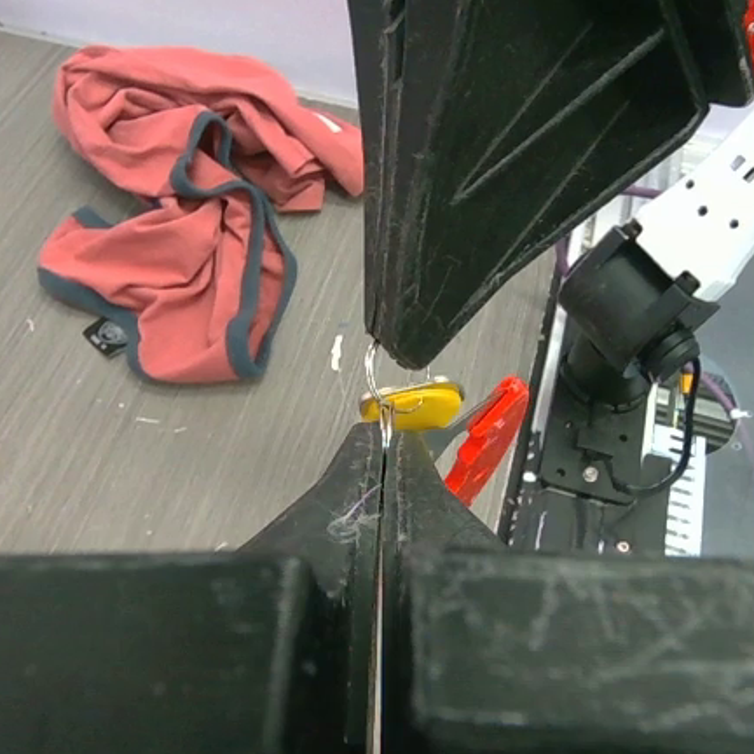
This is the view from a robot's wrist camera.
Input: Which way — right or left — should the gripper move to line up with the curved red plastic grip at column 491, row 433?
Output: right
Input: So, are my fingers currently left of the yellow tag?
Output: yes
